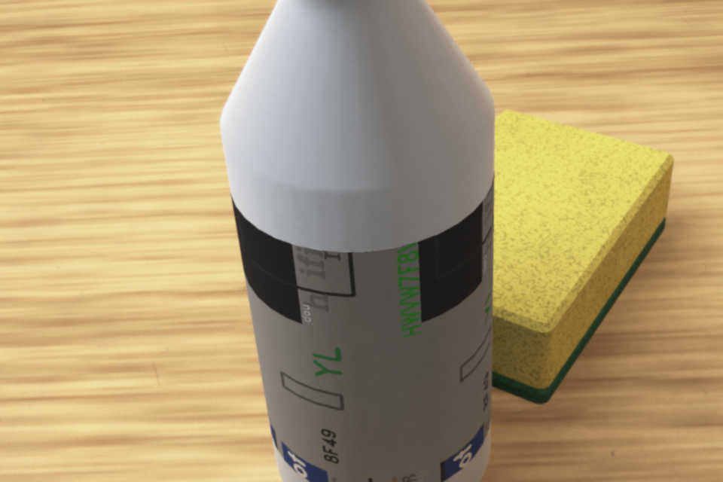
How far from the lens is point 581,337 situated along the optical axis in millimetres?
360

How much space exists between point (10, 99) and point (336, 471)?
0.299 m

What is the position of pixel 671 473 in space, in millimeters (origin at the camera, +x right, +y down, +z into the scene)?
(91, 68, 326)

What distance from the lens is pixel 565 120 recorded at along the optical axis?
47.7 centimetres

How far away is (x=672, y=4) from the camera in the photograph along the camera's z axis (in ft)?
1.815

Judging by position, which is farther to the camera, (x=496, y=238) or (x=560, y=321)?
(x=496, y=238)

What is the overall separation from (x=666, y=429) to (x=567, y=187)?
0.090m

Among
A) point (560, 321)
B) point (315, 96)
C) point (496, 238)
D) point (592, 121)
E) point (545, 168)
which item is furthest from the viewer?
point (592, 121)

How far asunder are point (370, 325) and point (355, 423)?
35 mm

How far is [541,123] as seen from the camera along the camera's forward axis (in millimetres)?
415

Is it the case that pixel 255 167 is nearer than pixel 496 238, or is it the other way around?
pixel 255 167

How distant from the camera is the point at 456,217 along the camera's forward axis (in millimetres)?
256

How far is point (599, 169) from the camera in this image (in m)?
0.389

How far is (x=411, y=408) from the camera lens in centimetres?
28.6

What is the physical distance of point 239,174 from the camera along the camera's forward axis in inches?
10.10

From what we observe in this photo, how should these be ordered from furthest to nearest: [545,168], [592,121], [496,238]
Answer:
[592,121]
[545,168]
[496,238]

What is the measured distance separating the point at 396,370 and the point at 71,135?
0.269 m

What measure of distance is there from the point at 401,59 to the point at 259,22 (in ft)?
1.117

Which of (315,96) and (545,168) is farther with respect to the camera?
(545,168)

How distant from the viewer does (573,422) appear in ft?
1.127

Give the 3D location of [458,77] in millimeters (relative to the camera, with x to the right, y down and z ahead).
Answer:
(22, -37, 251)

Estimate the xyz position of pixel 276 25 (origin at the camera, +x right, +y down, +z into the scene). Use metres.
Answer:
(-0.019, -0.048, 0.246)

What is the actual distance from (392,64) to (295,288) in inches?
2.37
